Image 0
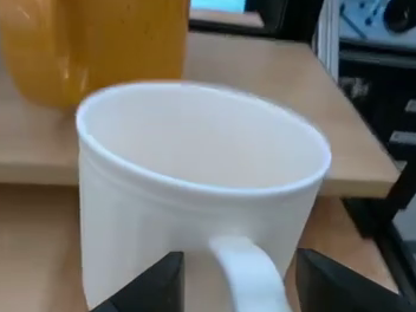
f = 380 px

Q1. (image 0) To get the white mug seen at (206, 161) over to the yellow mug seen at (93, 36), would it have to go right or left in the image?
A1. Left

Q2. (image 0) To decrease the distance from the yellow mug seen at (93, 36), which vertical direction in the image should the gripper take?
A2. Up

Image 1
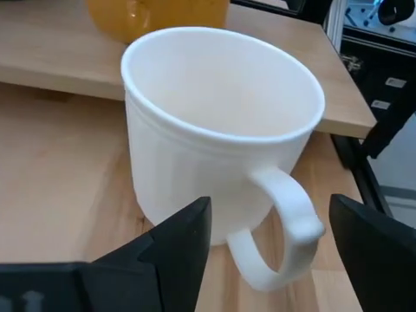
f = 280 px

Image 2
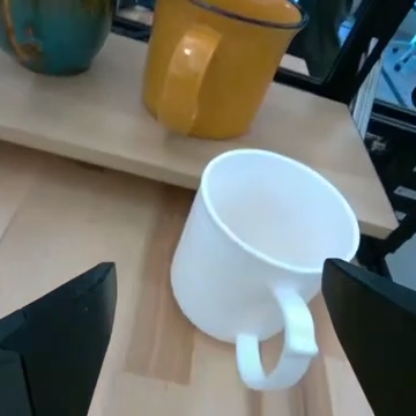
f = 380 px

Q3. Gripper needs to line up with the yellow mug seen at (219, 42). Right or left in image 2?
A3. Right

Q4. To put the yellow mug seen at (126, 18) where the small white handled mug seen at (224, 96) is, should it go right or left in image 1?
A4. Right

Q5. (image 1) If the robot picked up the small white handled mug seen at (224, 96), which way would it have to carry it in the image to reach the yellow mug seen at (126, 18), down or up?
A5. Up

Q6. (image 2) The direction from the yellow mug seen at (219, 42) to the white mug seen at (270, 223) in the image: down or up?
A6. Down

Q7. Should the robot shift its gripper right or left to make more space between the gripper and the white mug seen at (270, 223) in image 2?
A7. Left

